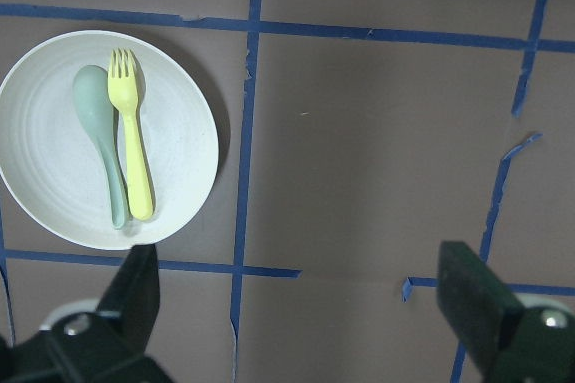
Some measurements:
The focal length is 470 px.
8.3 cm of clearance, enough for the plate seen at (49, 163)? no
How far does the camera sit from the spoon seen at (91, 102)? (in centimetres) 40.3 cm
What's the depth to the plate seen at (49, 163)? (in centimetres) 43.1 cm
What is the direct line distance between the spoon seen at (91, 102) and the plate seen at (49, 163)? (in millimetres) 78 mm
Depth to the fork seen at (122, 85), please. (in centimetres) 39.8 cm
